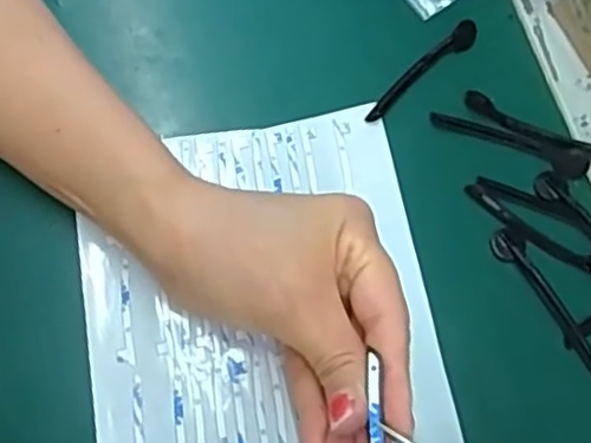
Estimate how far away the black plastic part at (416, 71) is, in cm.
35.4
